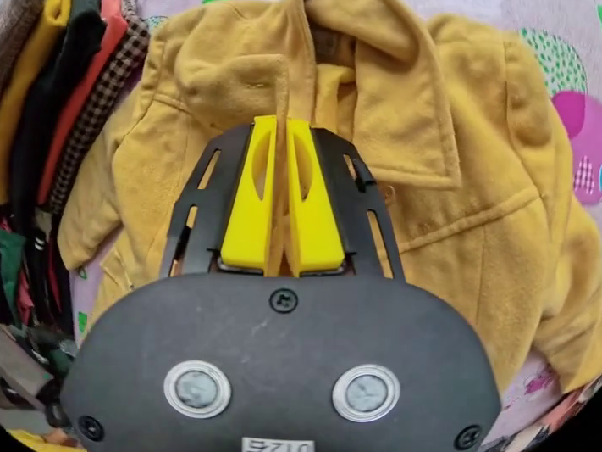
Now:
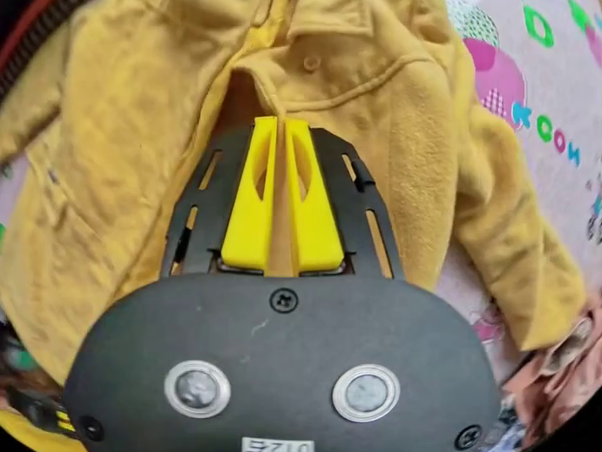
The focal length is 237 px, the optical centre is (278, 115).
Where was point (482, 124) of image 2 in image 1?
[572, 235]
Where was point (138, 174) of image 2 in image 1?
hidden
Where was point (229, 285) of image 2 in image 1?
on the gripper
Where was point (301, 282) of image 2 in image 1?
on the gripper
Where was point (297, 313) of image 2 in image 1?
on the gripper
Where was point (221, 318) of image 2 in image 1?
on the gripper
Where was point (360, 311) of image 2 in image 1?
on the gripper
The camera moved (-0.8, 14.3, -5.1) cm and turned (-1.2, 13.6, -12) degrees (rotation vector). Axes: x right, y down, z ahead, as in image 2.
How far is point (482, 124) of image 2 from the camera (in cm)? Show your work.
Same point in image 1: (572, 235)
Lens distortion: too large to triangulate
Depth by eye ≈ 19.2 cm
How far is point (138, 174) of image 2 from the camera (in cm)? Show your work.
Same point in image 1: hidden, so can't triangulate
Depth by eye ≈ 25.8 cm
